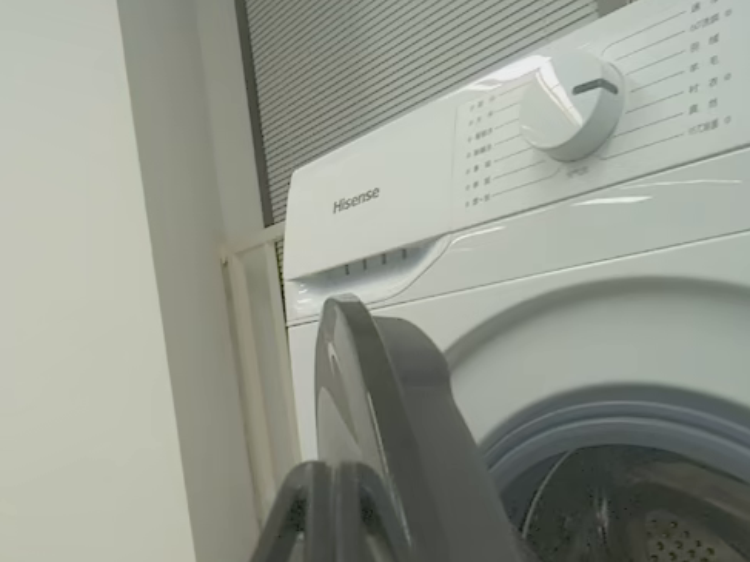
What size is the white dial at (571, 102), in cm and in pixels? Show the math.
Real size ~ 5.5 cm
Edge pixels: (545, 151), (597, 57)
Apparent size = sqrt((597 - 545)**2 + (151 - 57)**2) = 107 px
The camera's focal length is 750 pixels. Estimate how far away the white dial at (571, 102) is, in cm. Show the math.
Depth = focal length * real size / apparent size = 750 * 5.5 / 107 = 38.6 cm
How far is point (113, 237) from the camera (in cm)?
162.4
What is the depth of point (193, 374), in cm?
173.5
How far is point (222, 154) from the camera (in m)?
1.934
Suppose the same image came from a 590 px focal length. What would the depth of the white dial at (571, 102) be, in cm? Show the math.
Depth = focal length * real size / apparent size = 590 * 5.5 / 107 = 30.3 cm
